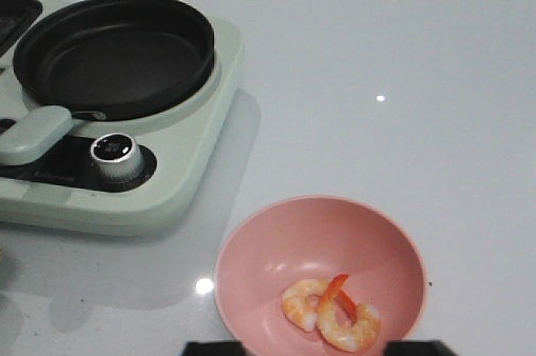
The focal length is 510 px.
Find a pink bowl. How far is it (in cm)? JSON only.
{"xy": [300, 237], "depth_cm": 37.2}
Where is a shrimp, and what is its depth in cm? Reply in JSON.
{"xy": [356, 337], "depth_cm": 34.4}
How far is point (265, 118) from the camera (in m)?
0.50
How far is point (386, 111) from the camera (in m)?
0.51
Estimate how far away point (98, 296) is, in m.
0.38
